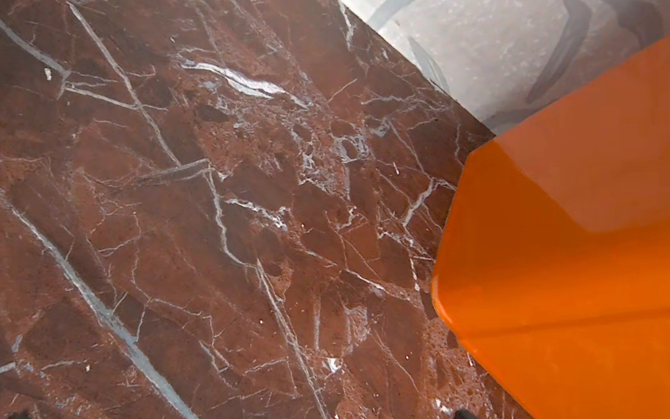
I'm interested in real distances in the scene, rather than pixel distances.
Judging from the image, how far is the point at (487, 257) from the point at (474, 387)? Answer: Around 11.1 cm.
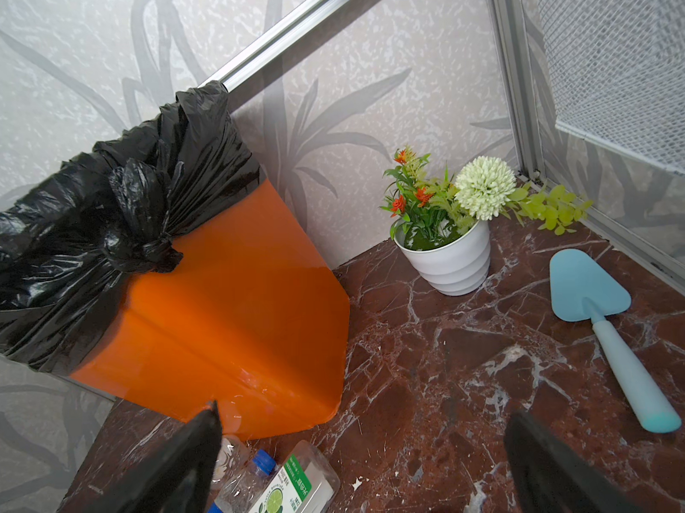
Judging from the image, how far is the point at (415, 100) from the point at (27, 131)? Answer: Around 64.4 cm.
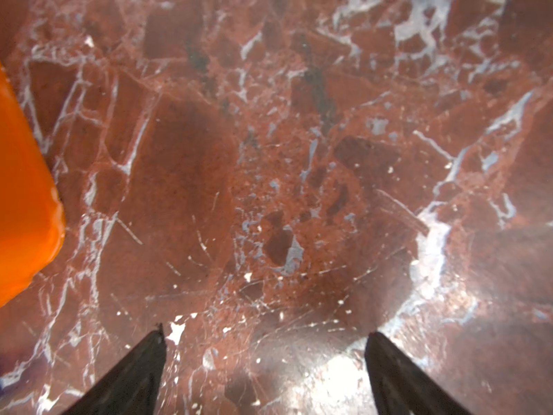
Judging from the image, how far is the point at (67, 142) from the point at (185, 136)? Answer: Around 7.8 cm.
